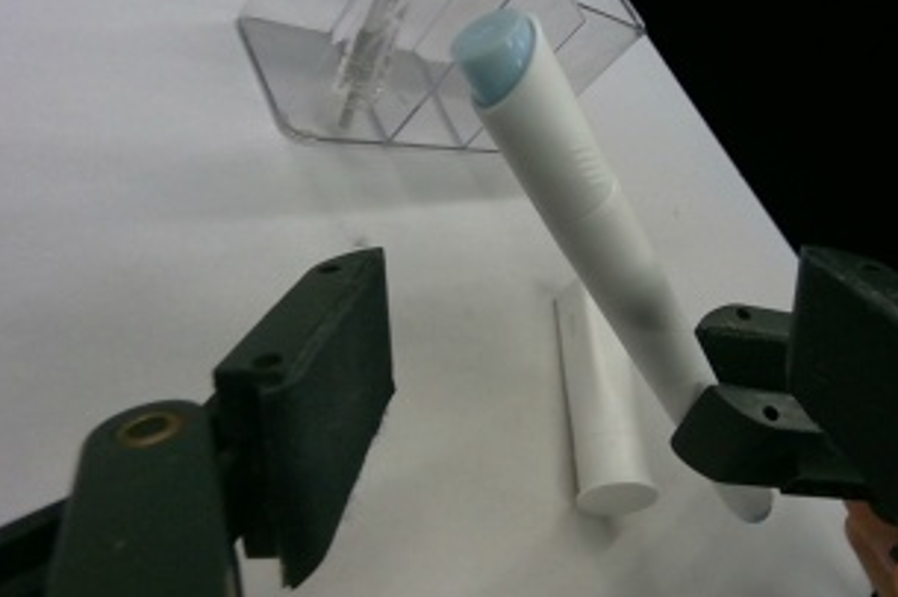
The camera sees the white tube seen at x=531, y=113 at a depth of 3.2 in.
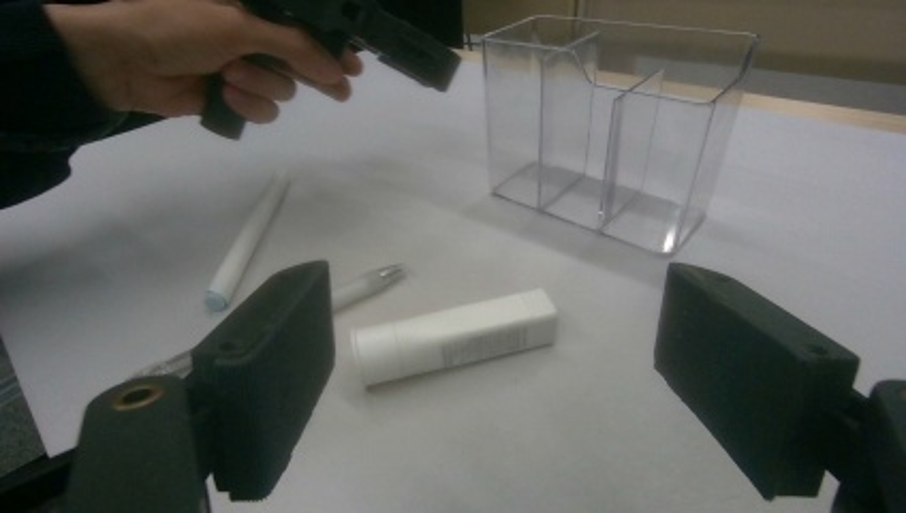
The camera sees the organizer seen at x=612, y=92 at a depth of 8.8 in.
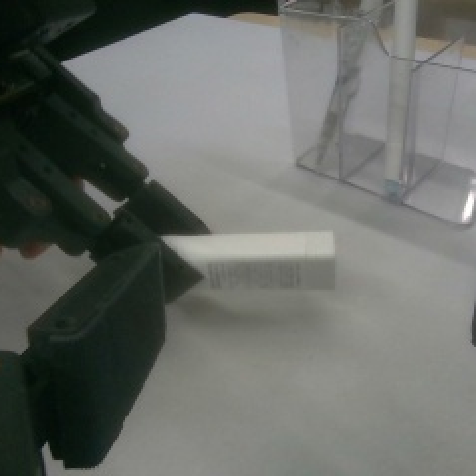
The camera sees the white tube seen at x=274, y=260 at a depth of 7.0 in.
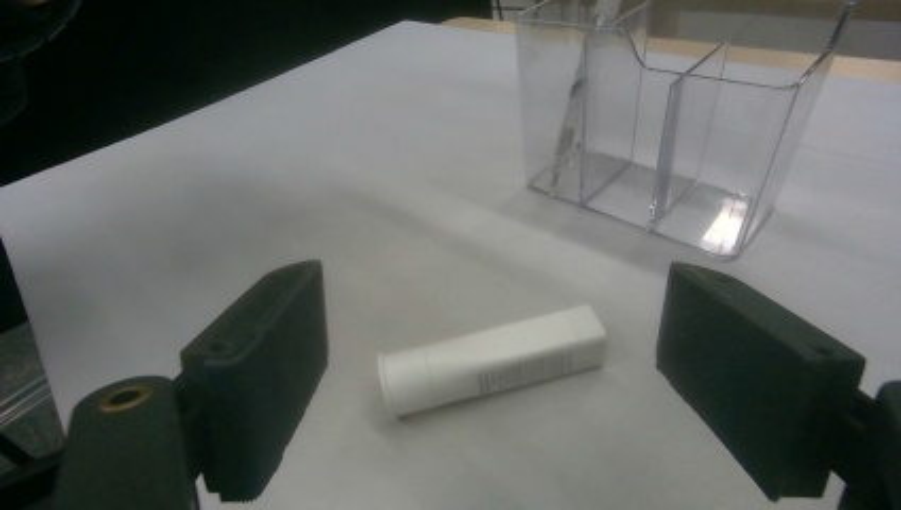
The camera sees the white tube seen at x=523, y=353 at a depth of 6.9 in.
